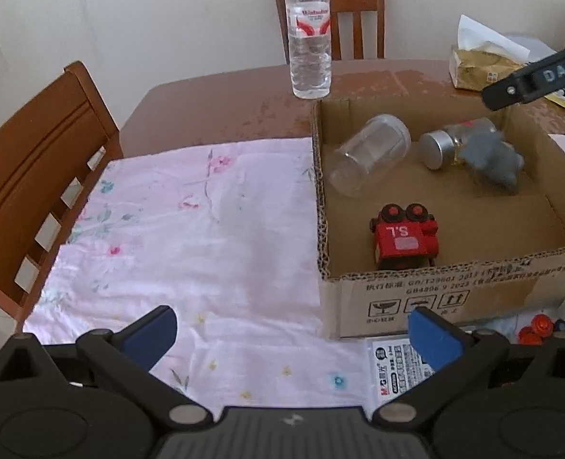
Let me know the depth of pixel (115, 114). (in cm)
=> About 135.6 centimeters from the camera.
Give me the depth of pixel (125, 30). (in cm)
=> 110.5 centimeters.
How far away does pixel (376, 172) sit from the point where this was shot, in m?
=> Depth: 0.316 meters.
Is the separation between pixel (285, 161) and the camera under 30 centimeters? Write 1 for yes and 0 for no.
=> 0
